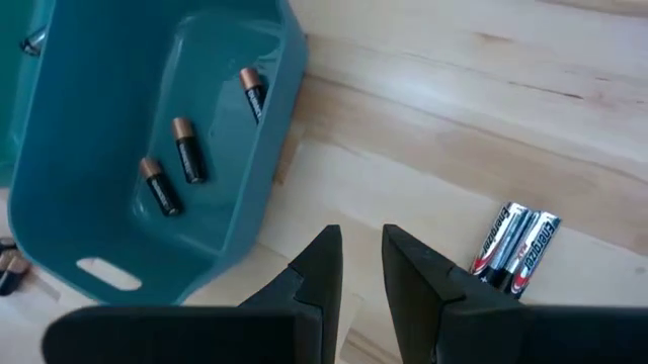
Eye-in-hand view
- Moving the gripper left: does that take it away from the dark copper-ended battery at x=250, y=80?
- no
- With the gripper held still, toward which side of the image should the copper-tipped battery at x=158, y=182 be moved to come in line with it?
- right
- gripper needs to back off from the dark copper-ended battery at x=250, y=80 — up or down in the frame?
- down
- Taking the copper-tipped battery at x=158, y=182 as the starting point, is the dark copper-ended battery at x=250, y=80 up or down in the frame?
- up
